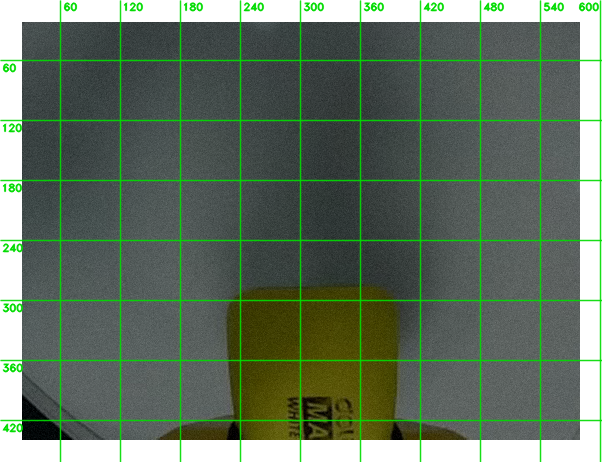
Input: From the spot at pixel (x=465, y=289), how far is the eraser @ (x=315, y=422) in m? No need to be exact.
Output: 0.12
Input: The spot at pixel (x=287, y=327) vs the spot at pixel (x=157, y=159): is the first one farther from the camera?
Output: No
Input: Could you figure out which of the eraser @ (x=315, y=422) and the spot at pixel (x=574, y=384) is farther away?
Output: spot at pixel (x=574, y=384)
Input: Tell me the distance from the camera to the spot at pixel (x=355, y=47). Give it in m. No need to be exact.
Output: 0.19
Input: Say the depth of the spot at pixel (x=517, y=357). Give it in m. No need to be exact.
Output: 0.16
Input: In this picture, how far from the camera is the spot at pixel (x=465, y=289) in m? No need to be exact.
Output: 0.16
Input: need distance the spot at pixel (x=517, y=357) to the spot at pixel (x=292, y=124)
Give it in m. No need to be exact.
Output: 0.18
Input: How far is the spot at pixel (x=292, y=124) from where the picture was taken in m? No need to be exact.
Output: 0.18
